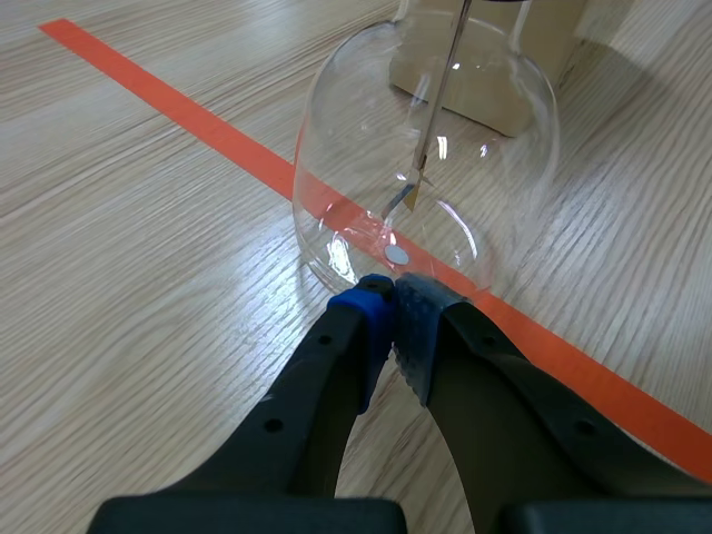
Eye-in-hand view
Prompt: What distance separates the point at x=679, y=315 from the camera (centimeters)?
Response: 19.5 cm

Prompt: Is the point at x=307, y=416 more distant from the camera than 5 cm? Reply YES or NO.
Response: YES

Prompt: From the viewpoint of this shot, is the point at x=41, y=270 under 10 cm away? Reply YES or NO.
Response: NO

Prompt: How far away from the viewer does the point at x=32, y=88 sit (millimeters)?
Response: 250 mm

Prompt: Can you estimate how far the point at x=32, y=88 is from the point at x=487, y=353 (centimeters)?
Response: 29.7 cm

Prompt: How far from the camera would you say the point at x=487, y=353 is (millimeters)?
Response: 87 mm

